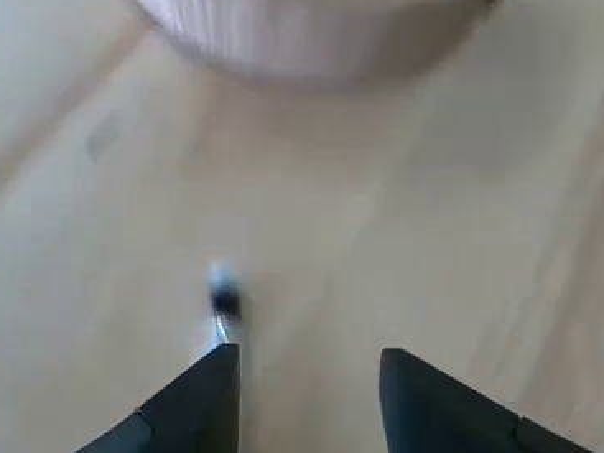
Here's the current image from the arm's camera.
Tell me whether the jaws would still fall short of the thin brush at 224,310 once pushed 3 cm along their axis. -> yep
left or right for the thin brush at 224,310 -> left
